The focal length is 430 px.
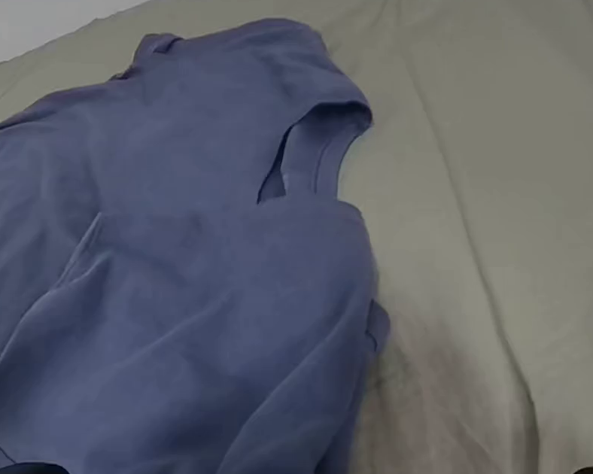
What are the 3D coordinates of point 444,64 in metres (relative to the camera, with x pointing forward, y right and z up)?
(0.347, 0.129, 0.155)

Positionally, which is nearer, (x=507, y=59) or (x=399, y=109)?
(x=399, y=109)

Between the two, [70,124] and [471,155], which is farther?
[70,124]

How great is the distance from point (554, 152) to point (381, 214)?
0.131 metres

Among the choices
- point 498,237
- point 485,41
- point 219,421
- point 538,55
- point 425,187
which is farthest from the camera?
point 485,41

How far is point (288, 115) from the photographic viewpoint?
0.311 metres

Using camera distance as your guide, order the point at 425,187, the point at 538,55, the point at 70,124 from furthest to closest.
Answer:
1. the point at 70,124
2. the point at 538,55
3. the point at 425,187

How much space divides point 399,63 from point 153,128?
0.226 meters

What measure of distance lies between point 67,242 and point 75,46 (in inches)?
26.72

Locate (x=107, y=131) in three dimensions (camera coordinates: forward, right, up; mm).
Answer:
(380, -181, 103)

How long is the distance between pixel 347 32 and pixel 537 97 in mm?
224

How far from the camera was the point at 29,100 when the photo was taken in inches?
21.53

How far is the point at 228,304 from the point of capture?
0.637ft

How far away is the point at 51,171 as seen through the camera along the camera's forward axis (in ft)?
1.153

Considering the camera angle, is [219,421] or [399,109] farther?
[399,109]

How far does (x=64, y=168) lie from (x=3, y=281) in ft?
0.416

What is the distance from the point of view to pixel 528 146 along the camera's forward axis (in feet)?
0.838

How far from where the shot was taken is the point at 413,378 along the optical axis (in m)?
0.169

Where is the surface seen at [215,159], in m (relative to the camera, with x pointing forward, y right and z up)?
(0.307, -0.059, 0.057)

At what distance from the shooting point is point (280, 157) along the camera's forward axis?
0.962ft

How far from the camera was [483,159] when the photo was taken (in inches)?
10.01

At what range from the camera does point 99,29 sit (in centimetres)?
80.4

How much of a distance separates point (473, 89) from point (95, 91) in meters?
0.395
